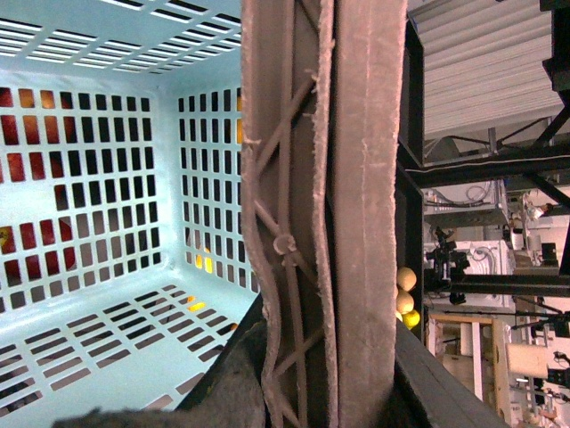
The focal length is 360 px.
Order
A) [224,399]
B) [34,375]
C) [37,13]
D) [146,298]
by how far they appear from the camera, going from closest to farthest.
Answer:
[224,399], [37,13], [34,375], [146,298]

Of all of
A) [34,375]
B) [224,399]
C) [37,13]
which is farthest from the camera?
[34,375]

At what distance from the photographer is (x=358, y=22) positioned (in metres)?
0.07

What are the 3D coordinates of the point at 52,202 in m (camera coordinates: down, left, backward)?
(-0.013, 0.195, -0.296)

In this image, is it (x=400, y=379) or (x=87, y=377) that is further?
(x=87, y=377)

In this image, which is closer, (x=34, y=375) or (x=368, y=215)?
(x=368, y=215)

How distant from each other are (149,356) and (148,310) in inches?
2.40

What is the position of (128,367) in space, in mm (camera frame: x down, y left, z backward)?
(112, 118, -266)

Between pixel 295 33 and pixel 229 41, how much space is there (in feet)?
0.64

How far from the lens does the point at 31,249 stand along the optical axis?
0.29m

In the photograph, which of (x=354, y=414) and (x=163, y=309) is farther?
(x=163, y=309)

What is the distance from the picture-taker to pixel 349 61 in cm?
7.0

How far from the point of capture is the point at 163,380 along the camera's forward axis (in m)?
0.26

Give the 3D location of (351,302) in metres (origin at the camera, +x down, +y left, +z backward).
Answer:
(0.017, -0.014, -0.072)

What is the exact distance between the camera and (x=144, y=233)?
37.0 cm

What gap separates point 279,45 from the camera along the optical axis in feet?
0.24

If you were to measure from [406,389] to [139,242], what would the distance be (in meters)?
0.34

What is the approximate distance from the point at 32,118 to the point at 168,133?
0.11 metres

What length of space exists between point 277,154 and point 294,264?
0.02 m

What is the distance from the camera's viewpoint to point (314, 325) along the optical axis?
0.08 meters

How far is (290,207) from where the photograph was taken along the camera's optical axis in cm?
7.8

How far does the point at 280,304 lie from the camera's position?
0.08 meters

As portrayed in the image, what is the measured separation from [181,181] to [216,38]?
16.6 cm
